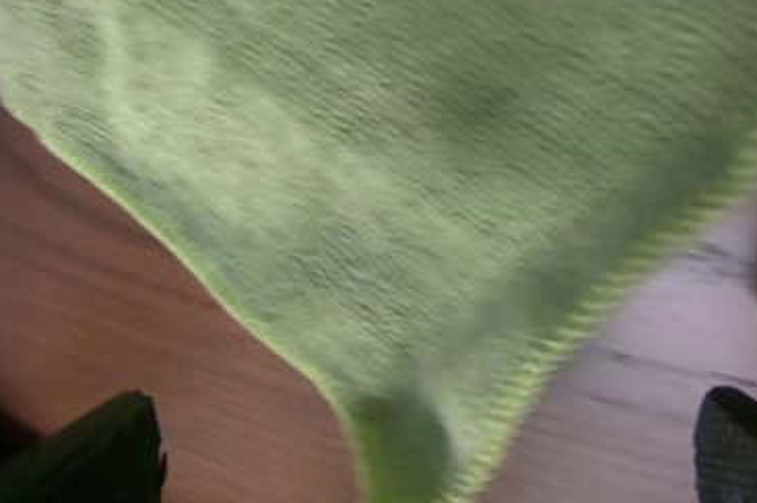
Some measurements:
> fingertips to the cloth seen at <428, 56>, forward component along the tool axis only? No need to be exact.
Around 4 cm forward.
